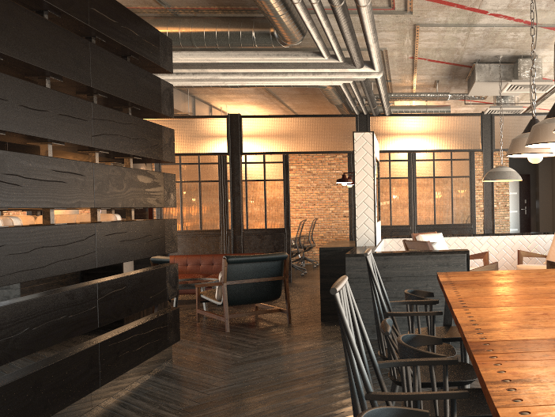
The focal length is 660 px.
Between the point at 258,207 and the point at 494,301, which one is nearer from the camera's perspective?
the point at 494,301

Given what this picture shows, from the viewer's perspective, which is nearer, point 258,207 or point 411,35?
point 411,35

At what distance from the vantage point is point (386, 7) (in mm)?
6054

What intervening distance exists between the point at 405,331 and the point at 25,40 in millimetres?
3871

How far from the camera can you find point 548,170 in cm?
1584

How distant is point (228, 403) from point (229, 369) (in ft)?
3.13

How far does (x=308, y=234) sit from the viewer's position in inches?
566

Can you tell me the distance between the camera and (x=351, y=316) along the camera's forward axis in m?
2.27

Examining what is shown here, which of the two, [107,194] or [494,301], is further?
[107,194]

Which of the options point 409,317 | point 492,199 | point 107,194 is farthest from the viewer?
point 492,199

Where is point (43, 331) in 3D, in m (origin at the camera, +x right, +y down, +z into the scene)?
(-1.22, 0.67, 4.10)

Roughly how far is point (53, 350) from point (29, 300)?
467 mm

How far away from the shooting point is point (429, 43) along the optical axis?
23.9ft

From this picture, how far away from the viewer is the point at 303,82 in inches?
310

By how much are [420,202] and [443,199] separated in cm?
42

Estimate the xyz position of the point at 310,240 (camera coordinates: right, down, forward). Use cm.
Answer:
(76, 72, 1541)

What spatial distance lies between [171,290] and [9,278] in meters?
2.29

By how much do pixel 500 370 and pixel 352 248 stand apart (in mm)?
5693

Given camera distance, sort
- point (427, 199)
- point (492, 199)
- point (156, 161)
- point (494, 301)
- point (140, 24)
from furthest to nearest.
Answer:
point (427, 199)
point (492, 199)
point (156, 161)
point (140, 24)
point (494, 301)

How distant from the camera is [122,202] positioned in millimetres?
5123

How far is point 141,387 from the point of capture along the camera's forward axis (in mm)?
5196

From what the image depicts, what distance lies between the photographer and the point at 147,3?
6.40 meters

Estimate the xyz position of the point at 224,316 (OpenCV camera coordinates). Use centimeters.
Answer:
(-52, 114, 734)
